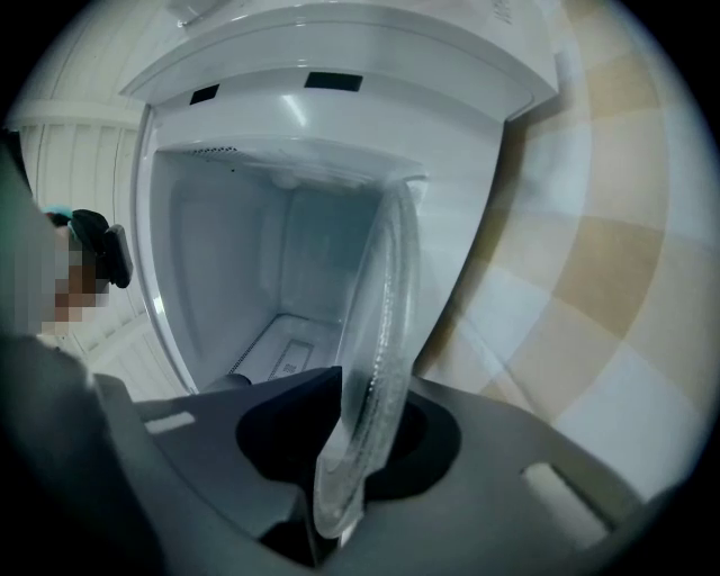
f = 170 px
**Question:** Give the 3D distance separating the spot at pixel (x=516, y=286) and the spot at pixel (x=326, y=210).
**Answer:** Approximately 30.7 cm

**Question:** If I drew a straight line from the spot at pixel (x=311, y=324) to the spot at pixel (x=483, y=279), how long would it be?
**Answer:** Approximately 36.3 cm

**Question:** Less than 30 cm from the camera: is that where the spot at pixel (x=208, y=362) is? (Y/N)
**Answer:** Y

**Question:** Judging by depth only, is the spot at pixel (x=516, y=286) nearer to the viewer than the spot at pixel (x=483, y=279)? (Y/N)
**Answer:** Y

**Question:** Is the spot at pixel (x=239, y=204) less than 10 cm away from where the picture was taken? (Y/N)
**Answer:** N

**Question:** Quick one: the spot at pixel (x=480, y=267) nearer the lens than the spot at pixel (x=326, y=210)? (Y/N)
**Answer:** Y

